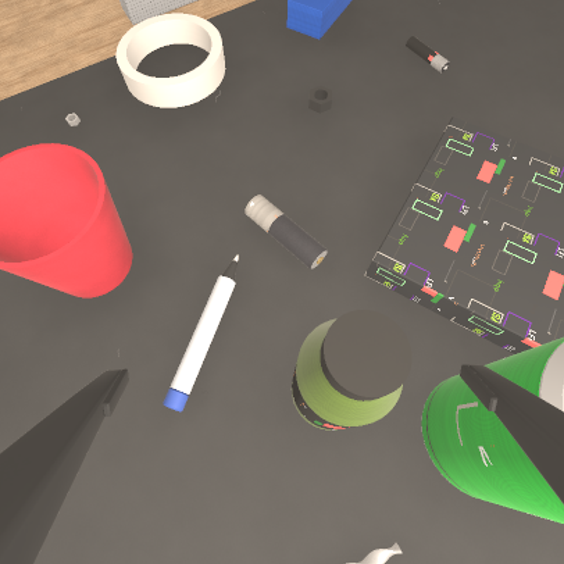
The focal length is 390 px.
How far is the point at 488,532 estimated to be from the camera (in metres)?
0.22

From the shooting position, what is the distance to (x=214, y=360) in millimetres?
252

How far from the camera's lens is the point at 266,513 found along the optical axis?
8.77 inches

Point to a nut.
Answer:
(72, 117)

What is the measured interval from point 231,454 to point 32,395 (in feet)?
0.43

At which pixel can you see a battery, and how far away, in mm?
[285,231], 267 mm

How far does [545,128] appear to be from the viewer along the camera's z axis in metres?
0.33

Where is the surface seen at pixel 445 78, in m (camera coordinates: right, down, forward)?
(0.145, -0.183, 0.346)

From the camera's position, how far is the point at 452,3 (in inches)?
15.12

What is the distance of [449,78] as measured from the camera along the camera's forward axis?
34.6 cm

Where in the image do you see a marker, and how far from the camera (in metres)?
[202,339], 0.245 metres

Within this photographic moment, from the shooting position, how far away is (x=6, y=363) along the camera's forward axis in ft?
0.82

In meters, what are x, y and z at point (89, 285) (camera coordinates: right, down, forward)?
(-0.123, 0.002, 0.242)

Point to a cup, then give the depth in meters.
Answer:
[46, 217], 0.253 meters

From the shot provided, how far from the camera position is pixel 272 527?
0.724ft

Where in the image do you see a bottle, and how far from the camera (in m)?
(354, 367), 0.135 m

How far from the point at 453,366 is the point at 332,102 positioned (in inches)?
9.21
